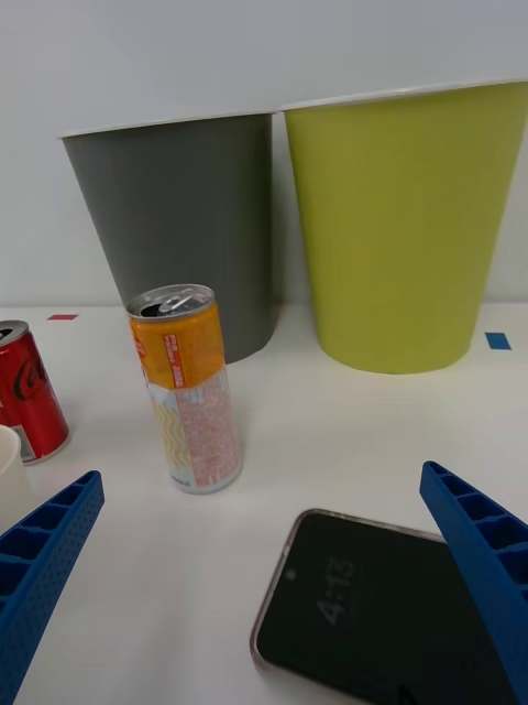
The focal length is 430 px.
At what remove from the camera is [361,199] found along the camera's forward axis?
1.072 ft

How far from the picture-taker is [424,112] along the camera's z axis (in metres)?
0.281

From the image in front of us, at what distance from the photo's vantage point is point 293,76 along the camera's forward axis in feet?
1.471

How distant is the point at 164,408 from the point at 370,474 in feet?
0.481

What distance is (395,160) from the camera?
302 mm

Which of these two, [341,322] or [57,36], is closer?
[341,322]

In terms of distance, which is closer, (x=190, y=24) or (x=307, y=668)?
(x=307, y=668)

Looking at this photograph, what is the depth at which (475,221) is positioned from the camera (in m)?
0.333

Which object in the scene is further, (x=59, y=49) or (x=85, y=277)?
(x=85, y=277)

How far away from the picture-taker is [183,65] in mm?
465

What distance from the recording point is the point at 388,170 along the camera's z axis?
307 millimetres

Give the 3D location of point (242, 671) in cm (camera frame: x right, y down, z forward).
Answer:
(-0.9, 14.5, 19.5)

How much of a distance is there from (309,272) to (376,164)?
0.439 ft

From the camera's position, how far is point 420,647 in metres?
0.162

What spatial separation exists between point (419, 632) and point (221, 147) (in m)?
0.341

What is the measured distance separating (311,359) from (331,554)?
0.854ft

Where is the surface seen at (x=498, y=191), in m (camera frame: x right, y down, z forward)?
(0.184, -0.126, 0.332)

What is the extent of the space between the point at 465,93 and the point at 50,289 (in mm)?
602

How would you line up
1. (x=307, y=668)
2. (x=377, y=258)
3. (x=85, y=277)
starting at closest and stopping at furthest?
(x=307, y=668) < (x=377, y=258) < (x=85, y=277)

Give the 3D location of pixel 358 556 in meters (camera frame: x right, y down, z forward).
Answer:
(0.044, 0.094, 0.198)

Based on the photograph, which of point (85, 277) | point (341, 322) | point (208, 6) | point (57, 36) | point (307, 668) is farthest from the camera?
point (85, 277)

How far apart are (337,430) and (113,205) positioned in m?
0.263

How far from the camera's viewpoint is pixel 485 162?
30.7 centimetres
